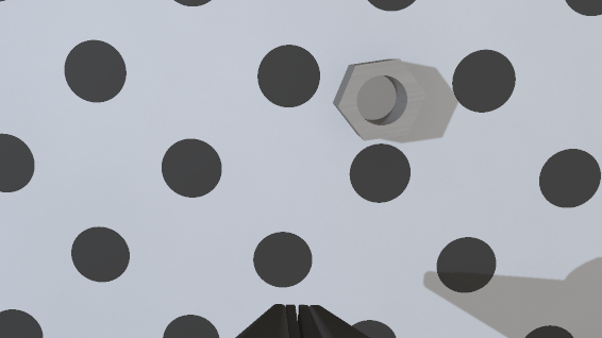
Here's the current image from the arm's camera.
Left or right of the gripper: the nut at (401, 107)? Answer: Right
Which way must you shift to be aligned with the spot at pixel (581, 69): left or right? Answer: Right
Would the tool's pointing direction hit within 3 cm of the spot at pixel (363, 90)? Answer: No
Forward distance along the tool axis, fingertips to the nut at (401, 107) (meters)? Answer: 0.029 m
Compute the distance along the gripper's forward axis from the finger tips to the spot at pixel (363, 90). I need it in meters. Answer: 0.036 m
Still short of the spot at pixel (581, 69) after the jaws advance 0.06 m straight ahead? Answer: No
